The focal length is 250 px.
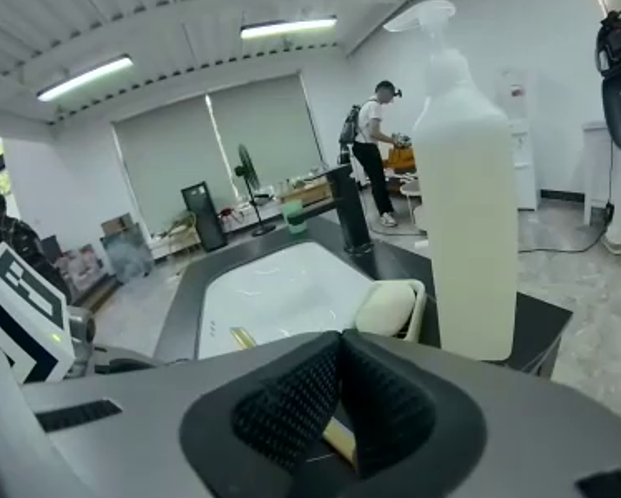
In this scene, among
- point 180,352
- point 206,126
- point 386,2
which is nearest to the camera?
point 180,352

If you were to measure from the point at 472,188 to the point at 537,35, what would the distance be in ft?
9.98

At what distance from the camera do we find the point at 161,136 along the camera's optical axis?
408.0cm

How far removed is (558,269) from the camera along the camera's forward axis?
1166 millimetres

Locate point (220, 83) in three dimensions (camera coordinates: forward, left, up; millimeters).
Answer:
(3916, 1747, 2951)

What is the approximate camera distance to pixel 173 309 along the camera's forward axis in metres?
0.56

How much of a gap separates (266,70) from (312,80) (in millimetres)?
943

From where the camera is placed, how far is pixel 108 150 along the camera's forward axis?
3.77 m

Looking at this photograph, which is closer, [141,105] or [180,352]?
[180,352]

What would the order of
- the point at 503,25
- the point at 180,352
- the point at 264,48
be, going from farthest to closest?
the point at 264,48 → the point at 503,25 → the point at 180,352

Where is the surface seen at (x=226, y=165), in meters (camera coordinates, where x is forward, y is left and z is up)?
(4.568, 1.637, 1.562)

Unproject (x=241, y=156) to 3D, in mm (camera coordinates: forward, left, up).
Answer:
(3985, 1182, 1509)

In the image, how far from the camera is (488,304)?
6.93 inches

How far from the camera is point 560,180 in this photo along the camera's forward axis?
1.79 m

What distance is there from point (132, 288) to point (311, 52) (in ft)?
17.65

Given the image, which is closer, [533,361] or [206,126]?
[533,361]

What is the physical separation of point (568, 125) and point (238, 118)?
16.453ft

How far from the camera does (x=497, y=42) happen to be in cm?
169.1

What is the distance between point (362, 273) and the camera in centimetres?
50.3

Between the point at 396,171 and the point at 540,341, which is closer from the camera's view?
the point at 540,341

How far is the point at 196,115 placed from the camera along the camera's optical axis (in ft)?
13.54

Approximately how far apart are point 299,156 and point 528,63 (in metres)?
4.12

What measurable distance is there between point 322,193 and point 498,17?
13.180 feet
